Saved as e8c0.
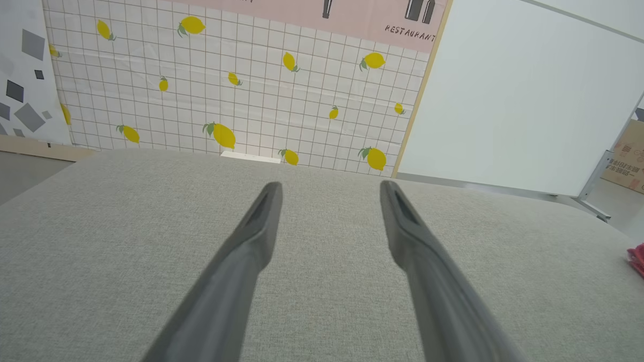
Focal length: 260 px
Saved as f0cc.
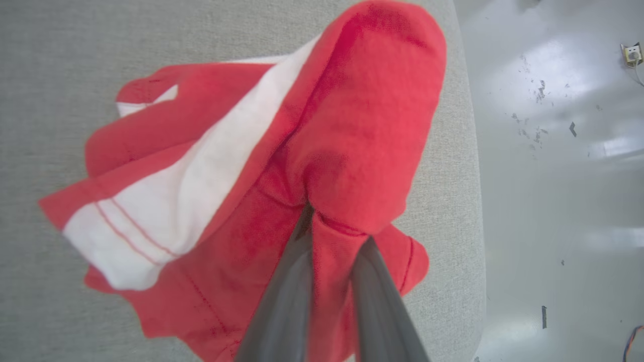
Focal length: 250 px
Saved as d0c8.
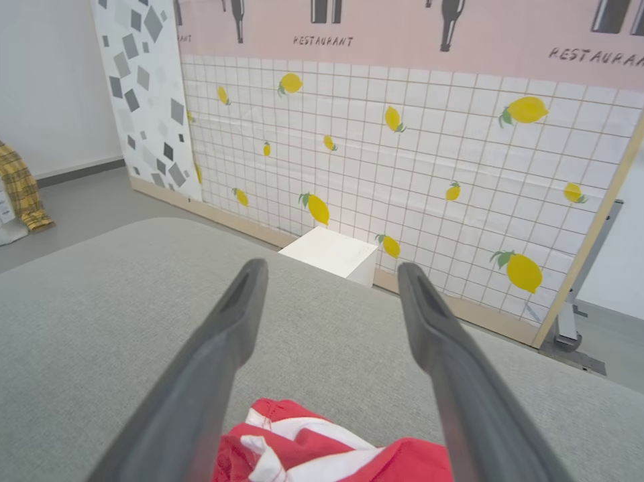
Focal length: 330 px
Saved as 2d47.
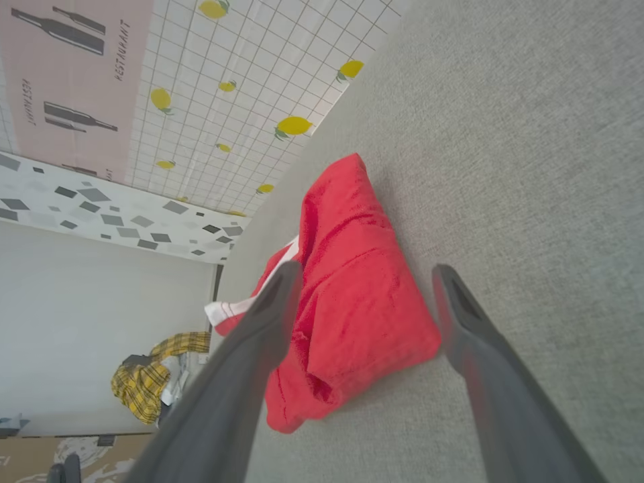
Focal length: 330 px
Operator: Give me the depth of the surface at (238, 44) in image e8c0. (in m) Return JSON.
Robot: {"estimate_m": 0.819}
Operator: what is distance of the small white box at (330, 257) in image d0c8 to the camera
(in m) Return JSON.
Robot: {"estimate_m": 0.925}
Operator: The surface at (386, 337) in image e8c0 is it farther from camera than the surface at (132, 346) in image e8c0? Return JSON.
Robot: {"estimate": true}
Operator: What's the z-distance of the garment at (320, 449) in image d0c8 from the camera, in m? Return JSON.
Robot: {"estimate_m": 0.219}
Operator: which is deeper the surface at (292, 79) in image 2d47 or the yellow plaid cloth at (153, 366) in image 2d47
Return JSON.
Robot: {"estimate": "yellow plaid cloth at (153, 366) in image 2d47"}
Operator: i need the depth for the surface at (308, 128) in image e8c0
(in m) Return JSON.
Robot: {"estimate_m": 0.969}
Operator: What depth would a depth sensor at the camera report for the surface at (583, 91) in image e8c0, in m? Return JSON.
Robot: {"estimate_m": 1.123}
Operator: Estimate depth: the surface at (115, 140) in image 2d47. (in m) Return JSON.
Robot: {"estimate_m": 1.098}
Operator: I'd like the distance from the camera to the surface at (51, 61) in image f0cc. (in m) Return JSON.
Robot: {"estimate_m": 0.130}
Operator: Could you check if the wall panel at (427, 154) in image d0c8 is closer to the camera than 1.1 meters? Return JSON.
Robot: {"estimate": true}
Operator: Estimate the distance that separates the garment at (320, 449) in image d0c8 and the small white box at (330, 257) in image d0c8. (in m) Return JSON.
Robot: {"estimate_m": 0.713}
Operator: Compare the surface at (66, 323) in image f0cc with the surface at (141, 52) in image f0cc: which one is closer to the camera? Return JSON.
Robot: {"estimate": "surface at (66, 323) in image f0cc"}
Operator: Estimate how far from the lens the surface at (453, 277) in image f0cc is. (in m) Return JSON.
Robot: {"estimate_m": 0.222}
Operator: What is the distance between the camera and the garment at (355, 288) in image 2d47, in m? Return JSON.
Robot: {"estimate_m": 0.190}
